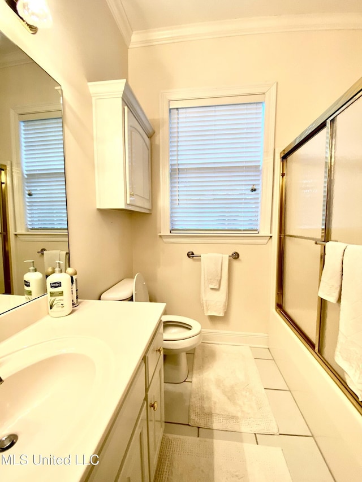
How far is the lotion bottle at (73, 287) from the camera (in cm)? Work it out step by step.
Endpoints: (69, 267), (77, 306)
Real size ≈ 19.8 cm
Size in the image = √((77 − 69)² + (306 − 267)²) = 40 px
Focal length ≈ 200 px
Distance from the camera = focal length × real size / size in the image = 200 × 19.8 / 40 = 99.0 cm
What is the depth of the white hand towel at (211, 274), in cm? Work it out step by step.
Endpoints: (211, 253), (211, 289)
Real size ≈ 33.0 cm
Size in the image = 289 − 253 = 36 px
Distance from the camera = focal length × real size / size in the image = 200 × 33.0 / 36 = 183.3 cm
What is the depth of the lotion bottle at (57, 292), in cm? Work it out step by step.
Endpoints: (57, 261), (60, 317)
Real size ≈ 25.7 cm
Size in the image = √((60 − 57)² + (317 − 261)²) = 56 px
Distance from the camera = focal length × real size / size in the image = 200 × 25.7 / 56 = 91.8 cm
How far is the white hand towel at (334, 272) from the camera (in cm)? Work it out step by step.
Endpoints: (337, 242), (328, 301)
Real size ≈ 30.3 cm
Size in the image = √((337 − 328)² + (301 − 242)²) = 60 px
Distance from the camera = focal length × real size / size in the image = 200 × 30.3 / 60 = 101.0 cm
